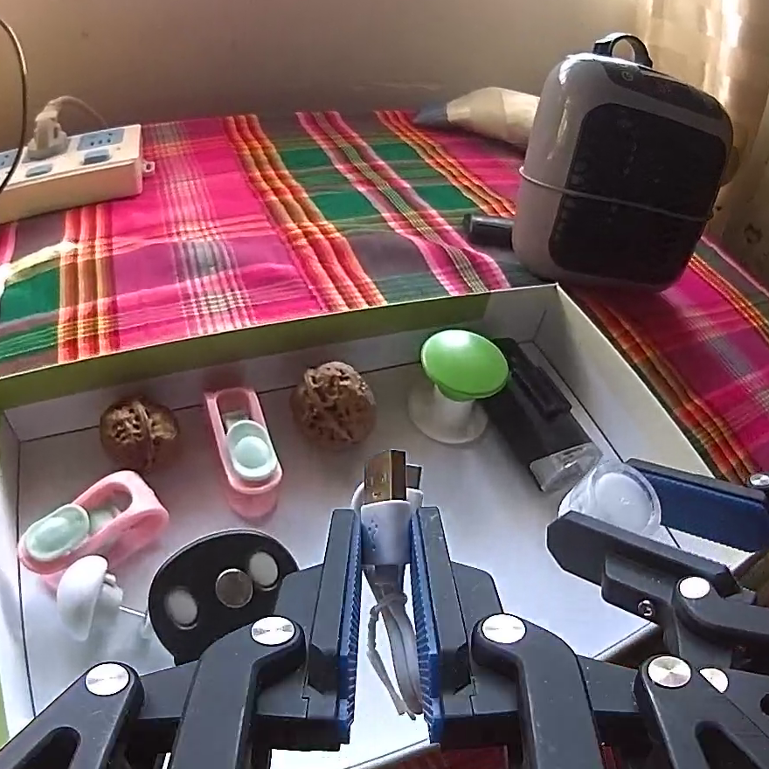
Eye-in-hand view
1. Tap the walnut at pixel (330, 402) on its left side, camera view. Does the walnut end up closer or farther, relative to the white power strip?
farther
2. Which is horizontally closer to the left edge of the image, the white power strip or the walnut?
the white power strip
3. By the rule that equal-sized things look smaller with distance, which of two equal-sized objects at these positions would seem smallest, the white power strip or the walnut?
the white power strip
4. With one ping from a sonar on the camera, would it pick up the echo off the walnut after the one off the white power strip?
no
